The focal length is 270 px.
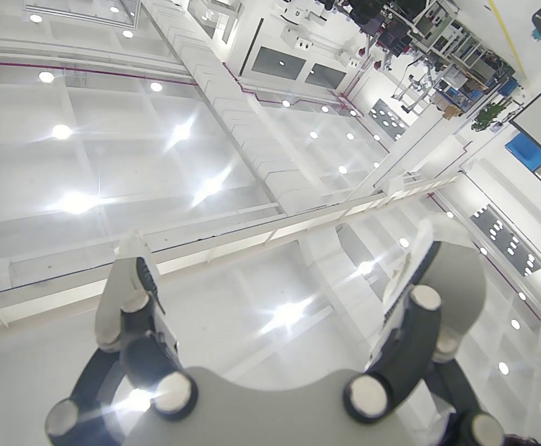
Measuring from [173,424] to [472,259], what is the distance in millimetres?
104

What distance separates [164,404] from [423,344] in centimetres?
6.9

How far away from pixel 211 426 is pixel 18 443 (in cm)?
321.6

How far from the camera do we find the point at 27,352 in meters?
2.185

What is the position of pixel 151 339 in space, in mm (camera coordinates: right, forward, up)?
(-37, 84, -37)

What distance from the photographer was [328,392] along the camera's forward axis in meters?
0.064

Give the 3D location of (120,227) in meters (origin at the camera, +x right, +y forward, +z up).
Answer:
(-1.652, 2.914, -0.055)

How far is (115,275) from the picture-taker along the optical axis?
10.4 centimetres

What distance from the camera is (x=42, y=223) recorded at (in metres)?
2.543

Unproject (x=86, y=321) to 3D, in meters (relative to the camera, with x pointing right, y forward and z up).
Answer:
(-1.753, 2.474, -0.956)

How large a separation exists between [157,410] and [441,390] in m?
0.082

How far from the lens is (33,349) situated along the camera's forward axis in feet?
7.247

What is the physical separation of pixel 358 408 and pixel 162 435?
0.045m

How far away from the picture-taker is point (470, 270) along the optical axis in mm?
89

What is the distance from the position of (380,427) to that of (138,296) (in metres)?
0.084

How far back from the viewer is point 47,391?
6.908 ft

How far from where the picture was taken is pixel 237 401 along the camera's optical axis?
0.208 ft

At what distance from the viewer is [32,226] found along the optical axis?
8.207 ft
